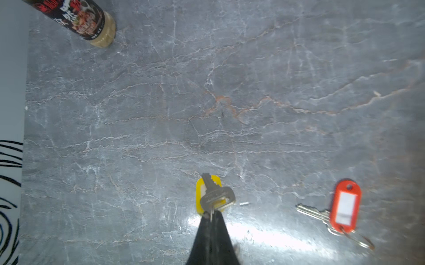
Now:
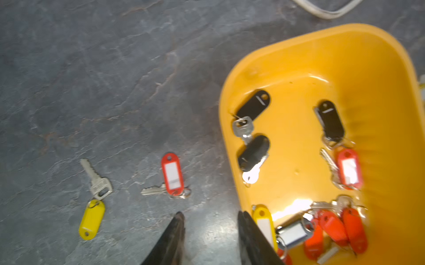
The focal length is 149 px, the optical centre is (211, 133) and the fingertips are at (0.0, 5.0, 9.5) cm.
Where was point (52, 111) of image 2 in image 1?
[235, 74]
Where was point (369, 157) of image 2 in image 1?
out of view
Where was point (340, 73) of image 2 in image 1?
out of view
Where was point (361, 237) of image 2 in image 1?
out of view
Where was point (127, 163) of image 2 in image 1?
[293, 168]
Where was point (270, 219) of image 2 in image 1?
out of view
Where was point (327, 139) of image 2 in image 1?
out of view
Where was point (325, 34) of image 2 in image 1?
out of view
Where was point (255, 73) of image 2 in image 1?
out of view
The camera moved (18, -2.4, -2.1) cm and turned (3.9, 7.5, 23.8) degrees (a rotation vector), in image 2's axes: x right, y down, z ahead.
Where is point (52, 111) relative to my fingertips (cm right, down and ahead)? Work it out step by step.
Same point in image 1: (235, 74)
Lens distortion: small
Corrected for the turn = (235, 74) rotated by (-3.9, -7.5, -23.8) degrees = (192, 85)
Parallax in x = 192 − 52 = 140 px
Pixels from centre = 192 − 211 = -19 px
Depth = (focal length × move right − pixels from centre × move ahead) / parallax = (149 × 18 − (-19) × (-2.1)) / 140 = (2682 − 39.9) / 140 = 2642.1 / 140 = 18.9 cm
Right of the camera = (x − centre x) × depth / focal length = (52 − 211) × 18.9 / 149 = -20.2 cm
Down from the camera = (y − centre y) × depth / focal length = (111 − 133) × 18.9 / 149 = -2.8 cm
Offset = (right, down, depth) − fingertips = (-20.2, -2.8, 18.9) − (0.0, 5.0, 9.5) = (-20.2, -7.8, 9.4) cm
Between the fingers? no
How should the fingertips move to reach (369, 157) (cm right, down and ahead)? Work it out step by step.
Same point in image 1: out of view, so can't triangulate
Estimated depth ≈ 17.0 cm
Right of the camera ≈ 18.2 cm
Down from the camera ≈ 2.6 cm
Offset = (right, down, depth) − fingertips = (18.2, 2.6, 17.0) − (0.0, 5.0, 9.5) = (18.2, -2.4, 7.5) cm
Between the fingers? no
